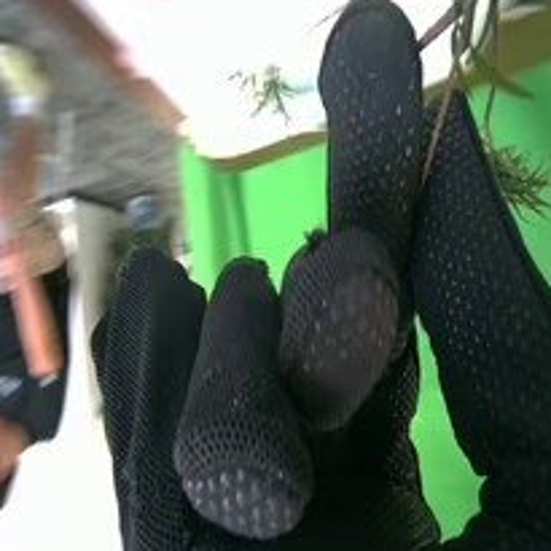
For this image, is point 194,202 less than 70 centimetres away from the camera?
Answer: no
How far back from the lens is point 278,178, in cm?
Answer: Point 278,178 sits about 137.8 centimetres away.
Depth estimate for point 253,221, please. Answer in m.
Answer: The camera is 1.427 metres from point 253,221.
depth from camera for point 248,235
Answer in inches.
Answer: It's about 56.6 inches away.
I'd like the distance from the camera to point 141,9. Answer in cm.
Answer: The camera is 20.6 centimetres from point 141,9.
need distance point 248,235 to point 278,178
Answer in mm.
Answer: Looks like 206 millimetres.
